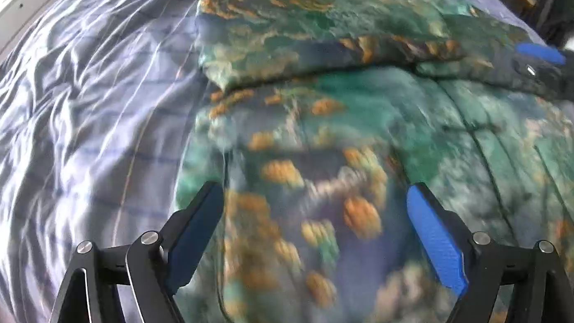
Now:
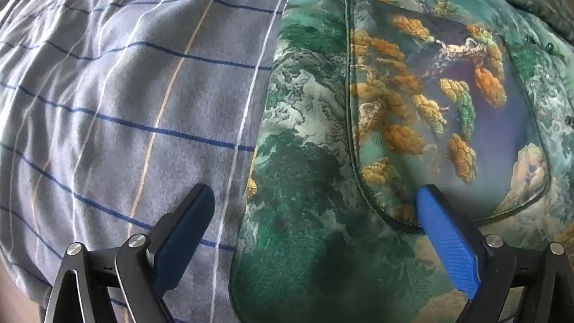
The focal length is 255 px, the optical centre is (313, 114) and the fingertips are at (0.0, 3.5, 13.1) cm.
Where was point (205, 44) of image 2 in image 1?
[133, 198]
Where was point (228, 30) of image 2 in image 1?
[147, 186]
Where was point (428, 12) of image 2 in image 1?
[305, 147]
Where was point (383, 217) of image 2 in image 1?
out of view
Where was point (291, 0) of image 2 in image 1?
[186, 158]
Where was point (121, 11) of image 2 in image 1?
[75, 158]
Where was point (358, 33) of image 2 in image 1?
[230, 194]
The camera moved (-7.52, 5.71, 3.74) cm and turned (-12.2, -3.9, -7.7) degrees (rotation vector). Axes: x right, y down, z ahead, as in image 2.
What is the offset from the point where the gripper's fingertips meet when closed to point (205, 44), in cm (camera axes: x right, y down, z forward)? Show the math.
Match in image 1: (133, 198)
Lens distortion: too large to triangulate
Estimated depth: about 14.7 cm
Right of the camera: about -6.9 cm
Down from the camera: about -4.5 cm
From the fingertips = (right, down, depth) - fingertips = (-6.9, -4.5, 14.7) - (0.0, 3.5, 13.1) = (-6.9, -8.0, 1.6) cm
Is that point where the fingertips would close? no
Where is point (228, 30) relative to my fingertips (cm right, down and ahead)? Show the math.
Match in image 1: (147, 186)
Lens distortion: too large to triangulate
Estimated depth: about 15.5 cm
Right of the camera: about -5.6 cm
Down from the camera: about -5.5 cm
From the fingertips = (right, down, depth) - fingertips = (-5.6, -5.5, 15.5) - (0.0, 3.5, 13.1) = (-5.6, -9.0, 2.4) cm
Is that point where the fingertips would close? no
